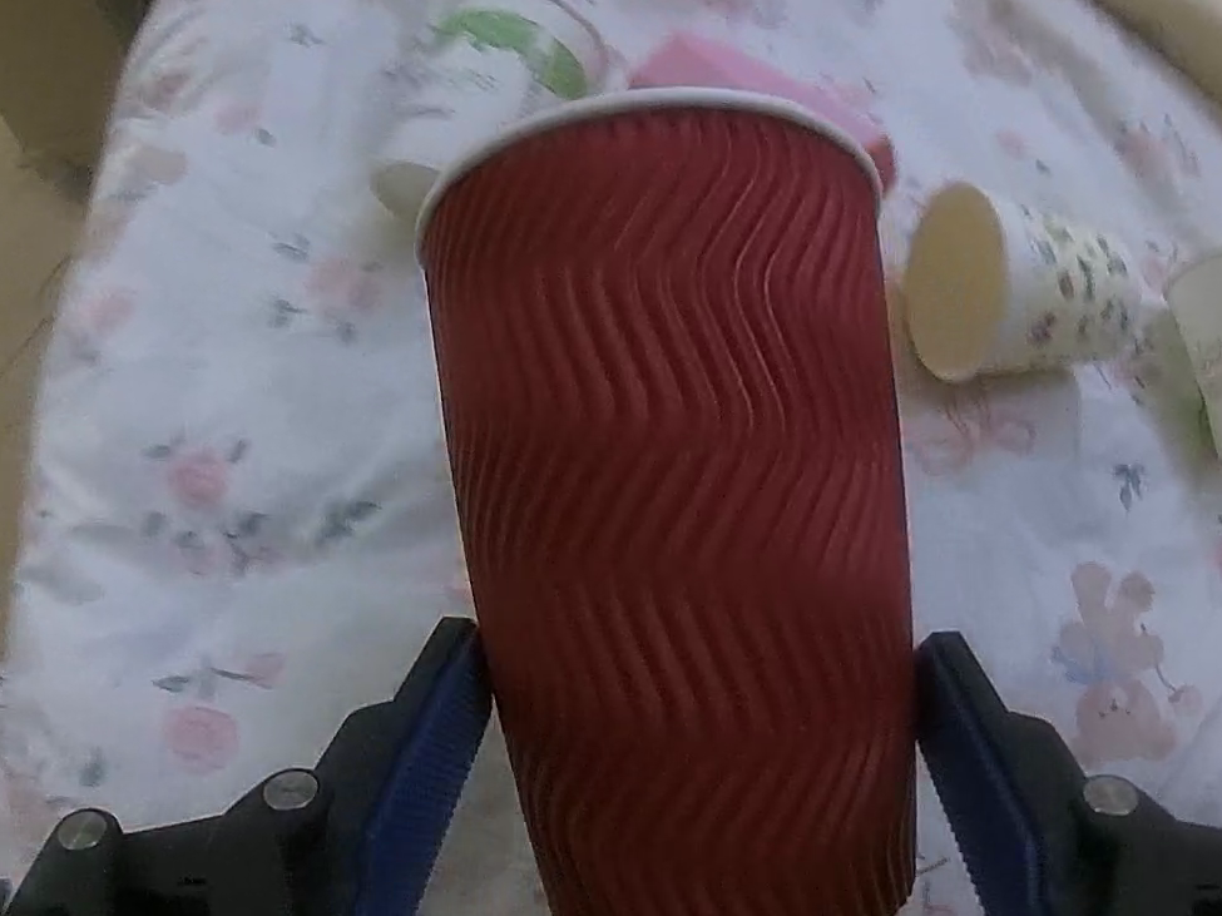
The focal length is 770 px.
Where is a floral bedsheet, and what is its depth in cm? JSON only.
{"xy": [238, 558], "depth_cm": 21.3}
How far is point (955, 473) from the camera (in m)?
0.263
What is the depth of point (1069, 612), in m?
0.246
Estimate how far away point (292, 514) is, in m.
0.222
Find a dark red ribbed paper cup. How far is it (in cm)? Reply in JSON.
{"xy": [656, 275], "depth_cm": 9.4}
